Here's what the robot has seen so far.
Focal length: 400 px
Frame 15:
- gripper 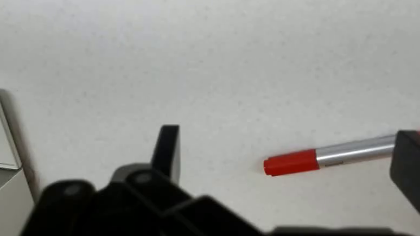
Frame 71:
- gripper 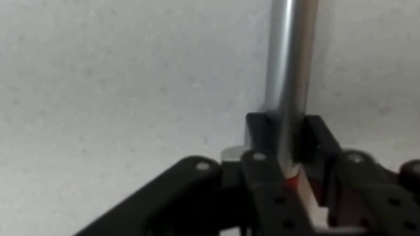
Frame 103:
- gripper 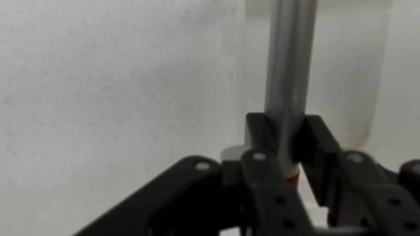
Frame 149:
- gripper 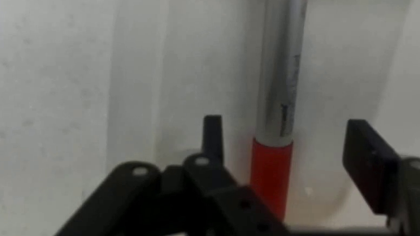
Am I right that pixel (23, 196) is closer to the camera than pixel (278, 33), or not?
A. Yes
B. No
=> B
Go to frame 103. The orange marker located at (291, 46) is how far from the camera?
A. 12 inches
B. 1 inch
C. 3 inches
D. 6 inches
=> D
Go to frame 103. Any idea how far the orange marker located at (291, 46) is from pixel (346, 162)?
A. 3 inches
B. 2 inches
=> B
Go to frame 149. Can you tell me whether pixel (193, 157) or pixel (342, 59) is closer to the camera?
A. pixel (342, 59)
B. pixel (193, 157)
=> B
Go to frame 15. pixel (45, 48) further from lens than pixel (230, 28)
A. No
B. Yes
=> B
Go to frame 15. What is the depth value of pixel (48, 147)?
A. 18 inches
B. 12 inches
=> A
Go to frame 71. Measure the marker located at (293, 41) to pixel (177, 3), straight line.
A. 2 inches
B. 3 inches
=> A
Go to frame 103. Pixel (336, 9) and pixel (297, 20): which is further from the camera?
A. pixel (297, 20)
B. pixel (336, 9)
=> B
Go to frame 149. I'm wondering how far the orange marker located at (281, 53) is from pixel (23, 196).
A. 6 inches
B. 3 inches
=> A
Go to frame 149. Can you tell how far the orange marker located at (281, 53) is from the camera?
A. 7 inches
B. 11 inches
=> A
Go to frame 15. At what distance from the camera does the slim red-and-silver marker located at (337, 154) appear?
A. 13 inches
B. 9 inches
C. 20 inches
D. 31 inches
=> A
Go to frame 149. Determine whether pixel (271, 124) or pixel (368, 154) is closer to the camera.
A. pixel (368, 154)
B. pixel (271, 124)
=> A
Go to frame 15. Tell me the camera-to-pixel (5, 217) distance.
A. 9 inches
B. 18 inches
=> B
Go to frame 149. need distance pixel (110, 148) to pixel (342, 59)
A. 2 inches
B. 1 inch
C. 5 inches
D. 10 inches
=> C
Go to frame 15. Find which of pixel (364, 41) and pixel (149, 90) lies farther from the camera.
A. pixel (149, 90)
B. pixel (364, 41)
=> A
